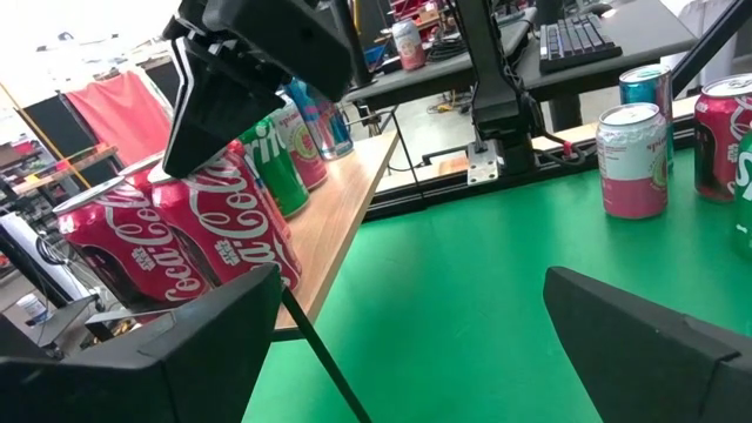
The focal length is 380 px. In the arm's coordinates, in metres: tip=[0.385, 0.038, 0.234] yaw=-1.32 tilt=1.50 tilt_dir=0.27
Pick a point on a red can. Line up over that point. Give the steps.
Red can: pixel (724, 101)
Where the gripper would land: below the image
Gap right in the image ≈ 0.310 m
Gap up in the image ≈ 0.288 m
Image right, in the arm's axes = (cos(yaw), sin(yaw)) = (cos(-1.32), sin(-1.32)) = (0.248, -0.969)
Image up, in the arm's axes = (-sin(yaw), cos(yaw)) = (0.969, 0.248)
Move = gap right × image right + gap up × image up = 0.310 × (0.248, -0.969) + 0.288 × (0.969, 0.248) = (0.356, -0.229) m
Target = tip + move = (0.385, 0.038) + (0.356, -0.229) = (0.741, -0.191) m
Distance to move = √(0.356² + (-0.229)²) = 0.423 m
Already lined up (within 0.02 m)? 0.423 ≥ 0.02, so no
